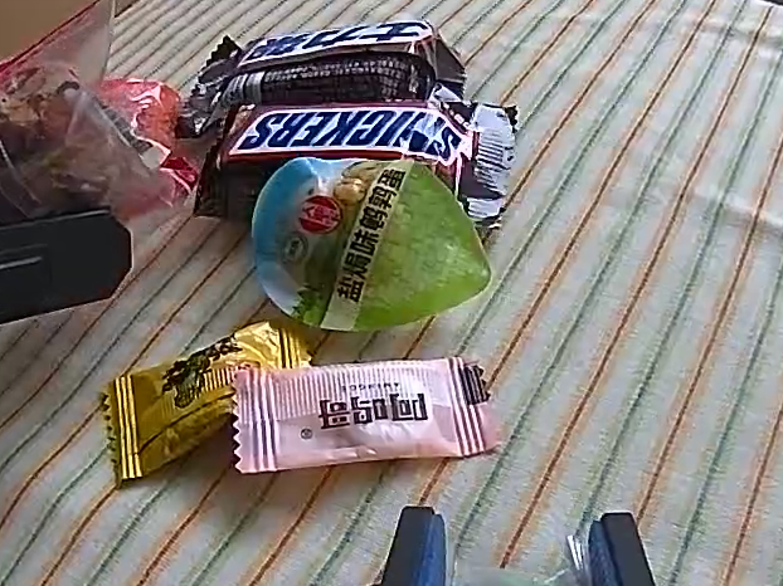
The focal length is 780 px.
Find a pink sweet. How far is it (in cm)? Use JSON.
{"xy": [364, 413], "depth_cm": 14.2}
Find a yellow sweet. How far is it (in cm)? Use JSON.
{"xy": [181, 394], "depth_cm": 14.5}
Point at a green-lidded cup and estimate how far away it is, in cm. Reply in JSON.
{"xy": [377, 248], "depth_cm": 15.9}
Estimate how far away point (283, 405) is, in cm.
14.1
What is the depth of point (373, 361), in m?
0.159
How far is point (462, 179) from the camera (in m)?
0.176
